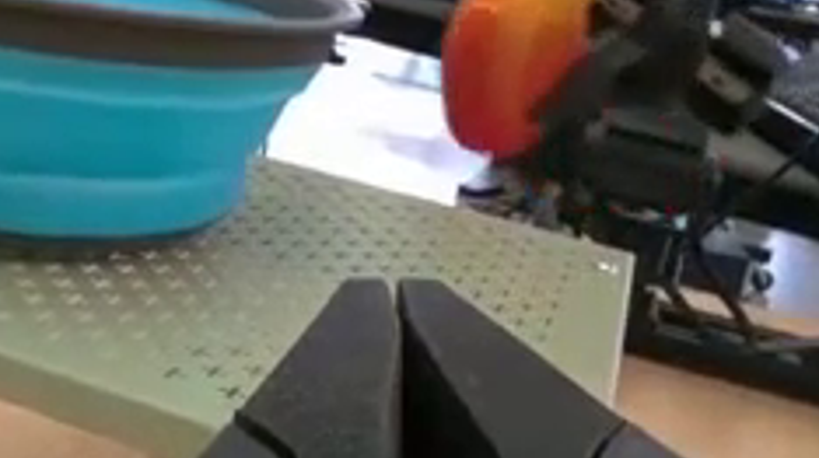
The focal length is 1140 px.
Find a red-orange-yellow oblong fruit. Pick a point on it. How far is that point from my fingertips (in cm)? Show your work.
Where the fingertips would meet: pixel (387, 318), depth ≈ 11.0 cm
Red-orange-yellow oblong fruit: pixel (519, 26), depth ≈ 49.6 cm
Ahead = object depth - fingertip depth = 49.6 - 11.0 = 38.6 cm
Right of the fingertips ≈ 9.4 cm
Down from the fingertips ≈ -6.0 cm
Straight-line distance = √(ahead² + right² + down²) = √(38.6² + 9.4² + (-6.0)²) = 40.2 cm
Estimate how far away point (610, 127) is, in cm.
74.4
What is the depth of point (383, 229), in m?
0.41
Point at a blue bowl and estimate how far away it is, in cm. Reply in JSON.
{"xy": [50, 71], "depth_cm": 28.8}
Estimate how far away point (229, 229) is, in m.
0.38
